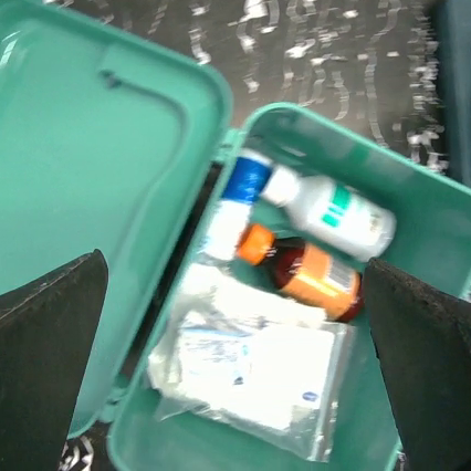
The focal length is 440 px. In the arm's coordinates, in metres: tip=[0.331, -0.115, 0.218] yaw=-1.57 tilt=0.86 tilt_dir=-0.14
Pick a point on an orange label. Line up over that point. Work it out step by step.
Orange label: at (325, 283)
Spot straight below the gripper: (197, 226)
Gap right in the picture ≈ 0.089 m
Gap up in the picture ≈ -0.039 m
Picture right, in the arm's axes = (cos(yaw), sin(yaw)) = (cos(-1.57), sin(-1.57)) = (0.001, -1.000)
Picture up, in the arm's axes = (-sin(yaw), cos(yaw)) = (1.000, 0.001)
Move = gap right · picture right + gap up · picture up = 0.089 · (0.001, -1.000) + (-0.039) · (1.000, 0.001) = (-0.039, -0.089) m
Goal = tip + move = (0.331, -0.115) + (-0.039, -0.089) = (0.292, -0.204) m
Distance to move = √((-0.039)² + (-0.089)²) = 0.097 m
Already lined up (within 0.02 m)? 0.097 ≥ 0.02, so no
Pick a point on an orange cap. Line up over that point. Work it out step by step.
Orange cap: at (257, 241)
Spot straight below the gripper: (197, 226)
Gap right in the picture ≈ 0.040 m
Gap up in the picture ≈ -0.009 m
Picture right, in the arm's axes = (cos(yaw), sin(yaw)) = (cos(-1.57), sin(-1.57)) = (0.001, -1.000)
Picture up, in the arm's axes = (-sin(yaw), cos(yaw)) = (1.000, 0.001)
Move = gap right · picture right + gap up · picture up = 0.040 · (0.001, -1.000) + (-0.009) · (1.000, 0.001) = (-0.009, -0.040) m
Goal = tip + move = (0.331, -0.115) + (-0.009, -0.040) = (0.322, -0.155) m
Distance to move = √((-0.009)² + (-0.040)²) = 0.041 m
Already lined up (within 0.02 m)? 0.041 ≥ 0.02, so no
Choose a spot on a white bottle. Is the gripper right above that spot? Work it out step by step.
White bottle: at (325, 210)
Spot straight below the gripper: (197, 226)
Gap right in the picture ≈ 0.088 m
Gap up in the picture ≈ 0.014 m
Picture right, in the arm's axes = (cos(yaw), sin(yaw)) = (cos(-1.57), sin(-1.57)) = (0.001, -1.000)
Picture up, in the arm's axes = (-sin(yaw), cos(yaw)) = (1.000, 0.001)
Move = gap right · picture right + gap up · picture up = 0.088 · (0.001, -1.000) + 0.014 · (1.000, 0.001) = (0.014, -0.088) m
Goal = tip + move = (0.331, -0.115) + (0.014, -0.088) = (0.345, -0.203) m
Distance to move = √(0.014² + (-0.088)²) = 0.089 m
Lined up (within 0.02 m)? 0.089 ≥ 0.02, so no
